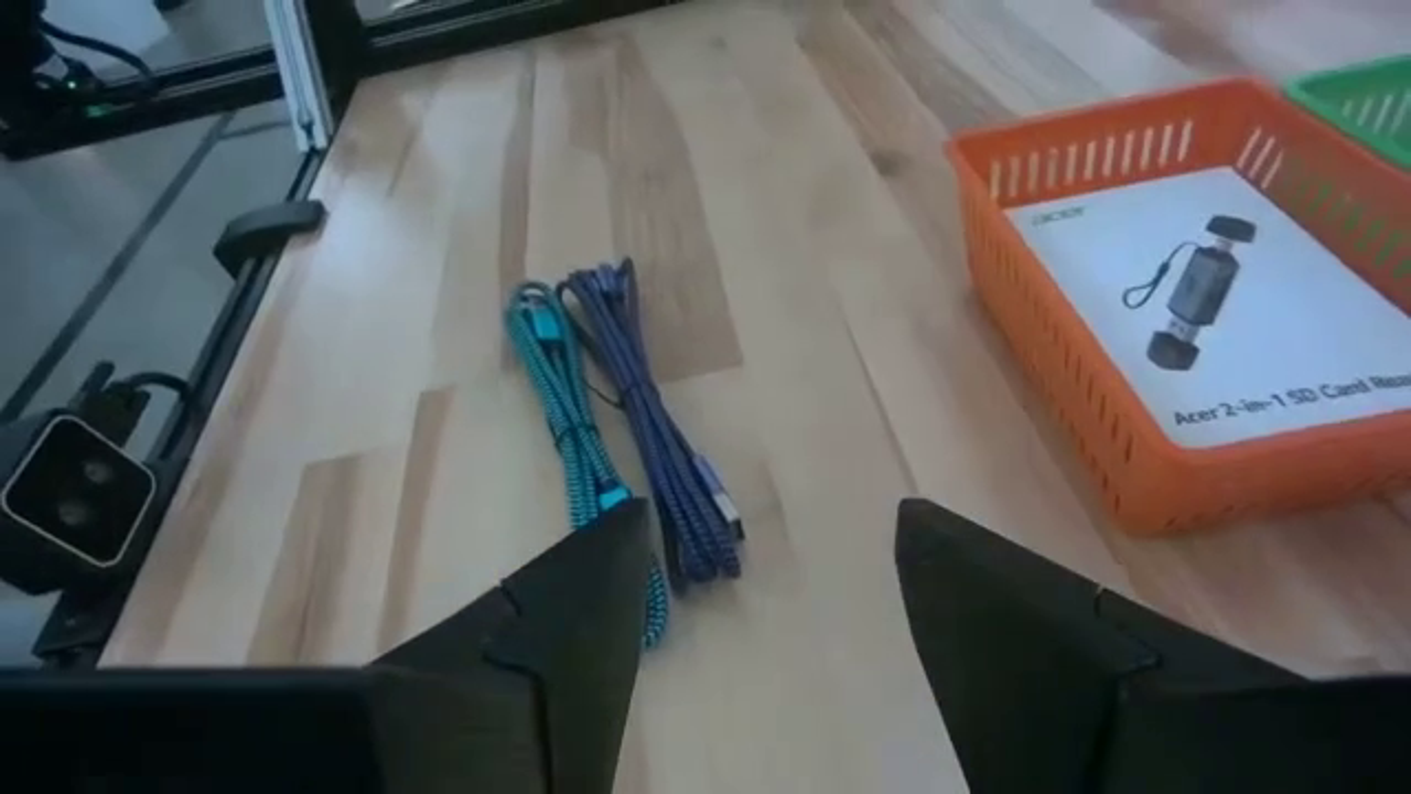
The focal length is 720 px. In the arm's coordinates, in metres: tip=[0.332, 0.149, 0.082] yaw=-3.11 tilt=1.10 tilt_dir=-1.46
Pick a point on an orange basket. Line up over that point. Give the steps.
Orange basket: at (1213, 124)
Where the gripper would land: (807, 731)
Error right in the image ≈ 0.161 m
Error up in the image ≈ 0.182 m
Image right, in the arm's axes = (cos(yaw), sin(yaw)) = (cos(-3.11), sin(-3.11)) = (-1.000, -0.032)
Image up, in the arm's axes = (-sin(yaw), cos(yaw)) = (0.032, -1.000)
Move = error right × image right + error up × image up = 0.161 × (-1.000, -0.032) + 0.182 × (0.032, -1.000) = (-0.155, -0.187) m
Target = tip + move = (0.332, 0.149) + (-0.155, -0.187) = (0.177, -0.038) m
Length of the move = √((-0.155)² + (-0.187)²) = 0.243 m
Lined up before the move (within 0.02 m)? 0.243 ≥ 0.02, so no
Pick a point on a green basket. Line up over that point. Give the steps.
Green basket: at (1354, 95)
Where the gripper would land: (807, 731)
Error right in the image ≈ 0.201 m
Error up in the image ≈ 0.178 m
Image right, in the arm's axes = (cos(yaw), sin(yaw)) = (cos(-3.11), sin(-3.11)) = (-1.000, -0.032)
Image up, in the arm's axes = (-sin(yaw), cos(yaw)) = (0.032, -1.000)
Move = error right × image right + error up × image up = 0.201 × (-1.000, -0.032) + 0.178 × (0.032, -1.000) = (-0.195, -0.184) m
Target = tip + move = (0.332, 0.149) + (-0.195, -0.184) = (0.137, -0.035) m
Length of the move = √((-0.195)² + (-0.184)²) = 0.268 m
Lined up before the move (within 0.02 m)? 0.268 ≥ 0.02, so no
